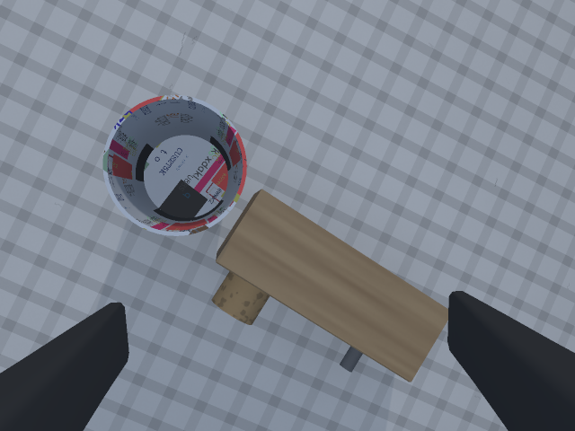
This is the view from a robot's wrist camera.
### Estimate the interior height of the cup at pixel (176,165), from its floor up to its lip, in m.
0.048

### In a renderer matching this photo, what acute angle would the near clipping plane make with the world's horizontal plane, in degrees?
7

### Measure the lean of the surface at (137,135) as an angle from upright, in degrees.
5

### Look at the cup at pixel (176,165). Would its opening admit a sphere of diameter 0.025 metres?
Yes.

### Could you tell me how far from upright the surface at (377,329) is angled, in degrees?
90

